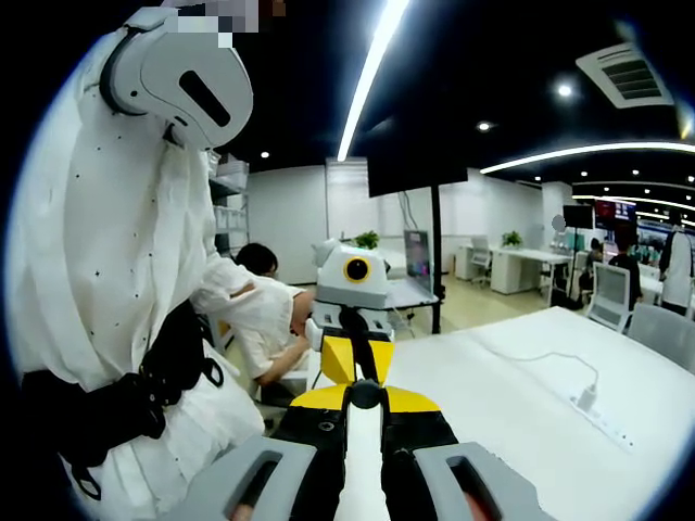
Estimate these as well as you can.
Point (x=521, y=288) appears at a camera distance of 135 in.
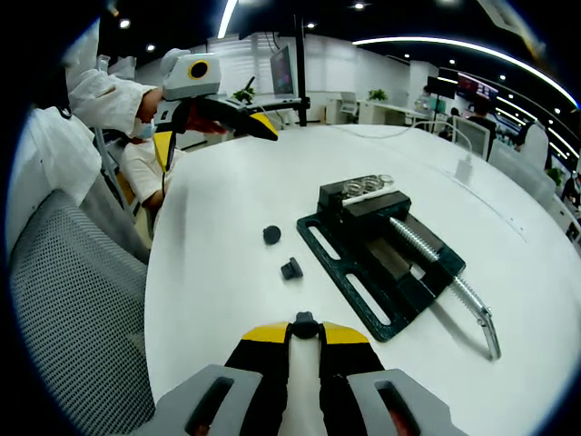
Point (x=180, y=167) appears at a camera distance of 16 in.
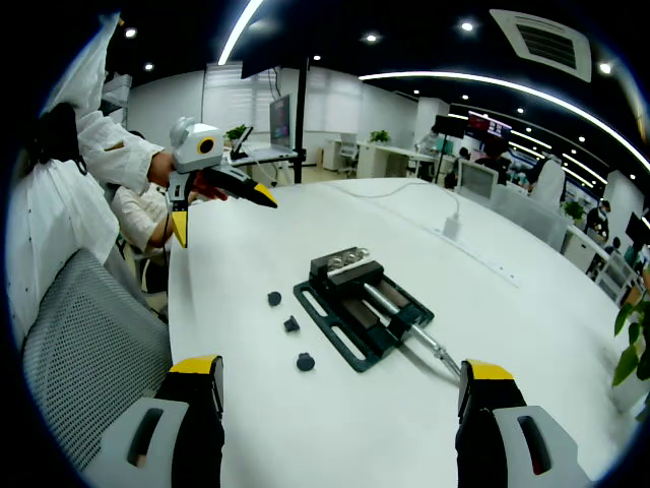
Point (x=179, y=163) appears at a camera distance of 9 in.
